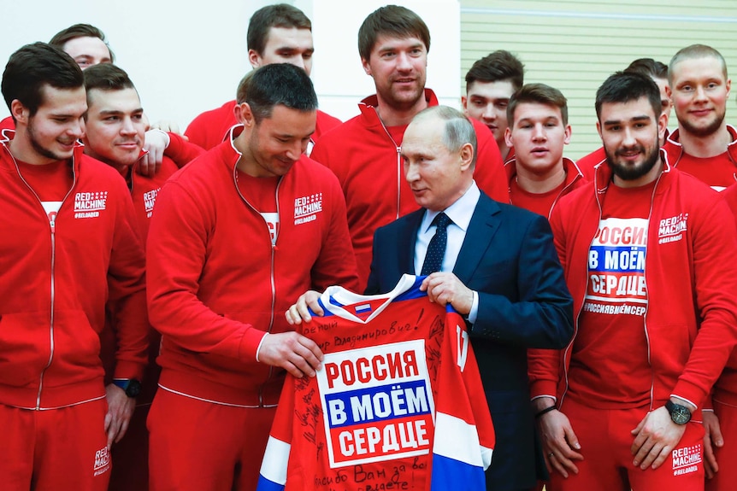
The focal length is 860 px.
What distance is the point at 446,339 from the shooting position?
3100mm

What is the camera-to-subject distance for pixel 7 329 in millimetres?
3363

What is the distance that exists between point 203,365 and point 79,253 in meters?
0.69

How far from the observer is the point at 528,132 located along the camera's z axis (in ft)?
14.7

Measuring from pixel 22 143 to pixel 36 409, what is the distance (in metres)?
1.07

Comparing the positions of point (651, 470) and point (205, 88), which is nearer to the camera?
point (651, 470)

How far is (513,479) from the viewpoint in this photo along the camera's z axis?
323 centimetres

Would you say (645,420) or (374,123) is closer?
(645,420)

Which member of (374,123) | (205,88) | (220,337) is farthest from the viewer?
(205,88)

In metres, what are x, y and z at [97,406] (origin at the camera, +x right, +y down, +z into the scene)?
(-1.12, 0.67, 3.58)

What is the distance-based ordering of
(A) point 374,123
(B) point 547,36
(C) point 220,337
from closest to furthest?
1. (C) point 220,337
2. (A) point 374,123
3. (B) point 547,36

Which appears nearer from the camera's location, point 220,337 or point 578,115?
point 220,337

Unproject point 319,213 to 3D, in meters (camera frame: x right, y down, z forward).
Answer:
(-0.21, -0.14, 3.70)

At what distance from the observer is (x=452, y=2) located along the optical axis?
716 cm

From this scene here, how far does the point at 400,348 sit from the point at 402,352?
0.01m

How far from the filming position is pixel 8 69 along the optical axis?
11.4 feet

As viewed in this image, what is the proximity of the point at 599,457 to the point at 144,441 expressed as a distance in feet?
7.00

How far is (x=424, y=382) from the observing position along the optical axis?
323cm

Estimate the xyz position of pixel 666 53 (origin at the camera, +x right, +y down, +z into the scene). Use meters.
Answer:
(3.18, -2.05, 9.22)

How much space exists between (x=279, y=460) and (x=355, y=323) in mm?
594

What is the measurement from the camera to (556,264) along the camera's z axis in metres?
3.33

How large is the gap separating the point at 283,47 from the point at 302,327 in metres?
2.26

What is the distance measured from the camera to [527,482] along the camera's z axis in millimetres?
3264
